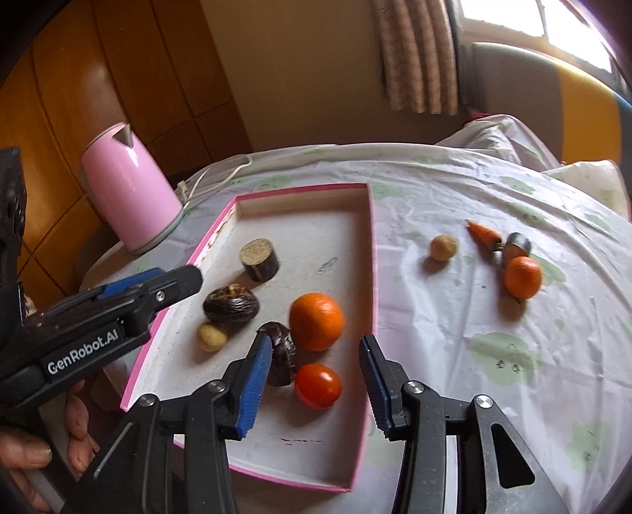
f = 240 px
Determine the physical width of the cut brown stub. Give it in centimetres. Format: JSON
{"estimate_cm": 3.3}

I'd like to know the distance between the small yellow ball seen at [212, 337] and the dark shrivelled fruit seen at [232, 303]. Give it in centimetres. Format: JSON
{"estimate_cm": 3.3}

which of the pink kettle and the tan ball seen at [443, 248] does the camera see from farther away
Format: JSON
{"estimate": "pink kettle"}

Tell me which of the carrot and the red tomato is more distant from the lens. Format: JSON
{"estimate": "carrot"}

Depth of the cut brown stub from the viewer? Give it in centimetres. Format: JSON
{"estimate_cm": 22.0}

